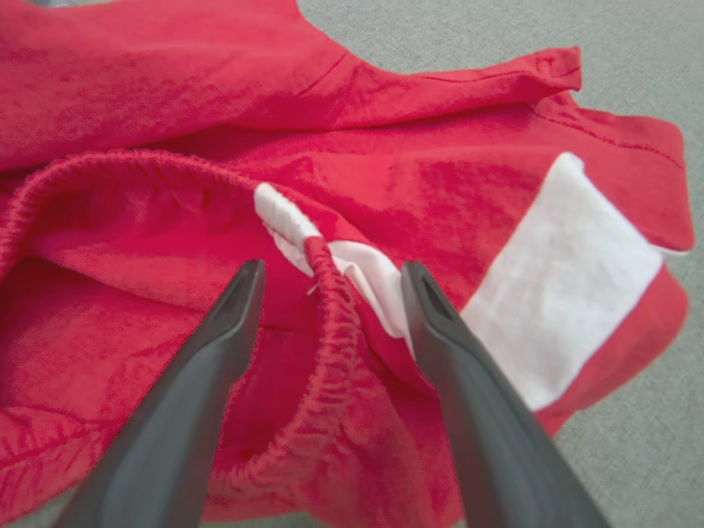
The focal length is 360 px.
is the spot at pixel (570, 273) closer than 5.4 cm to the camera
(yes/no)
No
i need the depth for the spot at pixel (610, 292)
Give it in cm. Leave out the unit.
9.0
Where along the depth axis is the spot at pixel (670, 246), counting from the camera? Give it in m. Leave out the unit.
0.134
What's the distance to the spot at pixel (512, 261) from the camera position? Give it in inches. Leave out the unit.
4.1
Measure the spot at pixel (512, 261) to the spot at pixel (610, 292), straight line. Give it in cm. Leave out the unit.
2.4
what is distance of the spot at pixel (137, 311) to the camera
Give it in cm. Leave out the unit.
11.1
